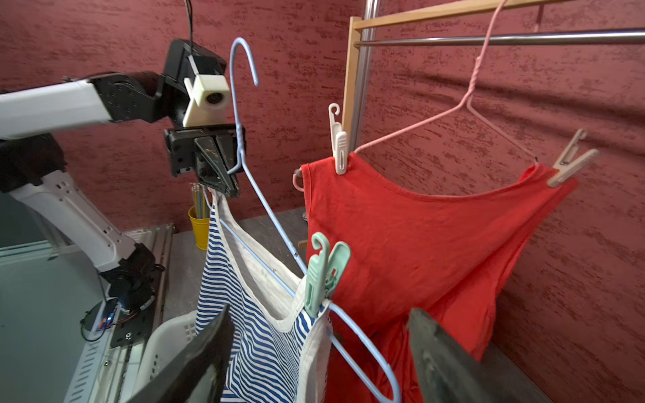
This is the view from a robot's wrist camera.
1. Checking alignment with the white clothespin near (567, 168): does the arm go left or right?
right
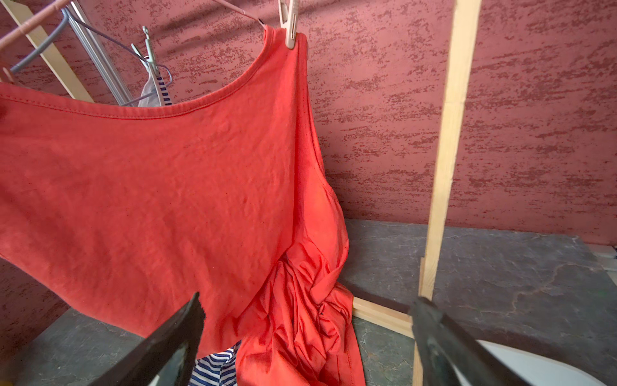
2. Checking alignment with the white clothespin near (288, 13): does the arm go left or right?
left
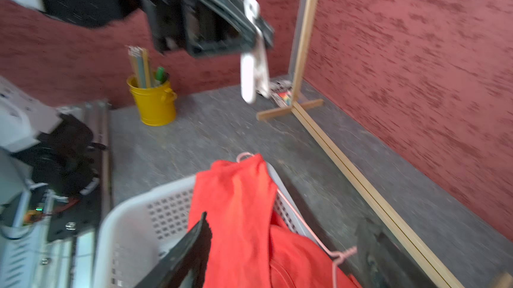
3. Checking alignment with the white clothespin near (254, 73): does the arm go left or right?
left
